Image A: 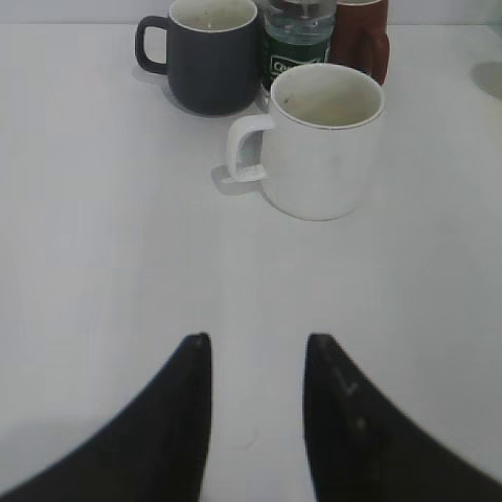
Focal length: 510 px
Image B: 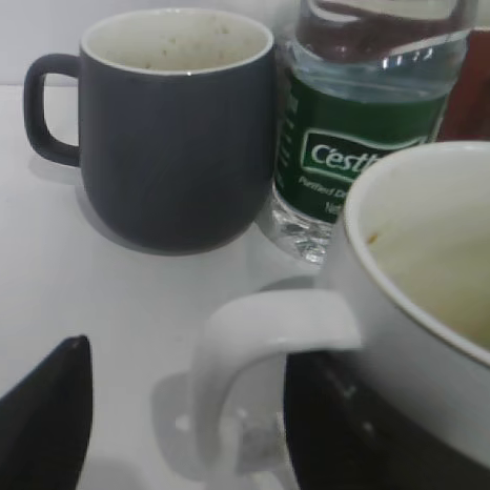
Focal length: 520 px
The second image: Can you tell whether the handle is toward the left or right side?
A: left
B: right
A
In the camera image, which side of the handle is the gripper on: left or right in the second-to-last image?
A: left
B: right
B
